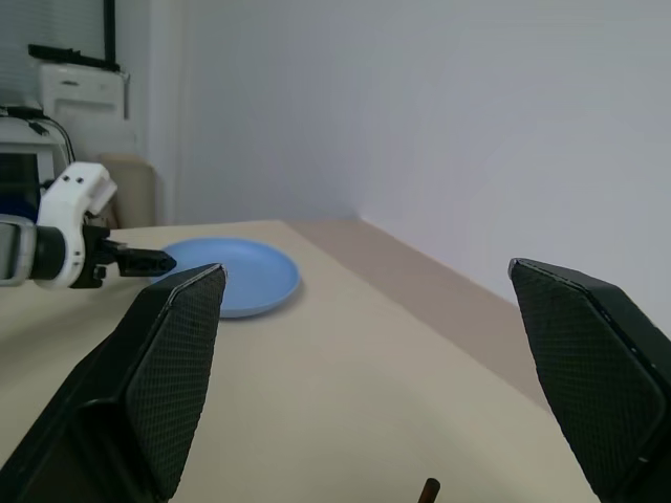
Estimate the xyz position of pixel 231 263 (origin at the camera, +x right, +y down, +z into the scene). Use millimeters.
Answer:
(-136, 15, 574)

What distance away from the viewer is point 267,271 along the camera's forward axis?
568 mm

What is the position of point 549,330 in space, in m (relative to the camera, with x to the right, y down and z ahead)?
(0.045, 0.016, 0.084)

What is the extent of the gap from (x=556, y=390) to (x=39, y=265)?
1.262ft

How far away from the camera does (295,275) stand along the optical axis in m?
0.552

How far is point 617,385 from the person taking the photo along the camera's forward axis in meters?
0.065

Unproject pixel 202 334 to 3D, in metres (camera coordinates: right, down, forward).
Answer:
(-0.026, 0.017, 0.086)

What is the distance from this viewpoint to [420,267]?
69.7 cm

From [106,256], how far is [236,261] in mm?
199

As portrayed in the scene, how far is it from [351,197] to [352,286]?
0.311 meters

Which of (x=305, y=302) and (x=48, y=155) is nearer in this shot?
(x=305, y=302)

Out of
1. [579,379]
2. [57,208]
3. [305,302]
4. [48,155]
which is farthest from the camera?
[48,155]

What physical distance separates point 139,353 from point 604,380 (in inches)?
2.93

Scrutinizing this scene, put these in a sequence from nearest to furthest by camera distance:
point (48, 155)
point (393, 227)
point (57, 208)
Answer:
point (57, 208)
point (393, 227)
point (48, 155)

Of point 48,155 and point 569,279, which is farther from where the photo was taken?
point 48,155

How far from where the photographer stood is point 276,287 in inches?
21.01

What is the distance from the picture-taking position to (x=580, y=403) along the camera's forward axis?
74mm

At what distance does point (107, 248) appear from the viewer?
0.398 metres

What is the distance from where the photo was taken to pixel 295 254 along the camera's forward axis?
66.8 centimetres

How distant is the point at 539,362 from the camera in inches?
3.44

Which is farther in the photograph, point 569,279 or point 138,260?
point 138,260

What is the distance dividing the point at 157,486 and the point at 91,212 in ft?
1.245
